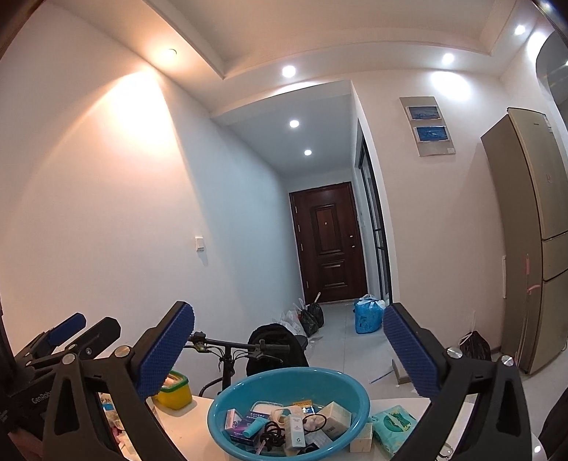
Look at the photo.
Along the viewing direction, how far away is pixel (357,100) in centimeters?
=> 152 cm or so.
For this image, determine the depth of pixel (117,203). Measure in centimeters.
=> Around 84 cm.
Taking 70 cm as the threshold, is pixel (384,145) beyond it from the camera? (Y/N)
=> Y
